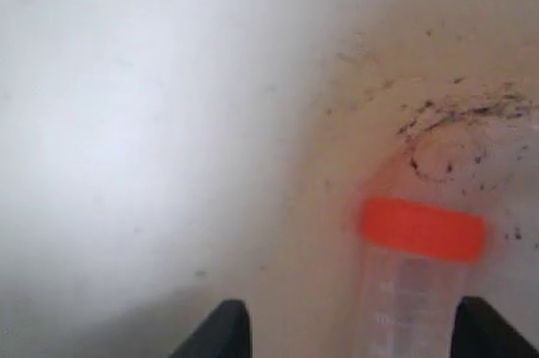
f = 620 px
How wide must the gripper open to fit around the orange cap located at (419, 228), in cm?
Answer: Approximately 1.4 cm.
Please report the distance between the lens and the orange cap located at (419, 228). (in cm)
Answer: Close to 16.3 cm.
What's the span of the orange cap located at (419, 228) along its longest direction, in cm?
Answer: Looks like 3.6 cm.
